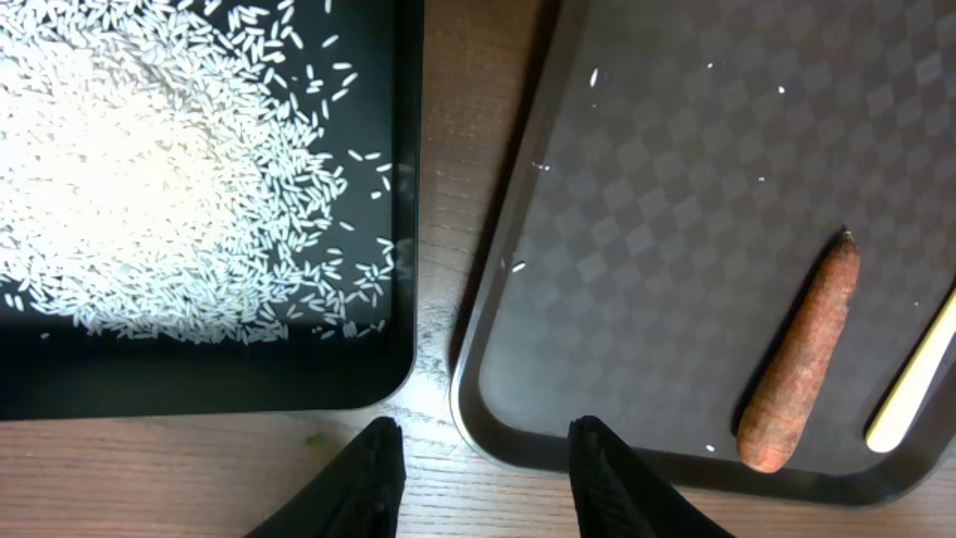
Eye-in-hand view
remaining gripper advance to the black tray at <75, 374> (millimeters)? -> 83 mm
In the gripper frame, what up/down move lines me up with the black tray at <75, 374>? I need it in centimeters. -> 5.0 cm down
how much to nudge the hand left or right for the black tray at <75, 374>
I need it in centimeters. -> 16.2 cm left
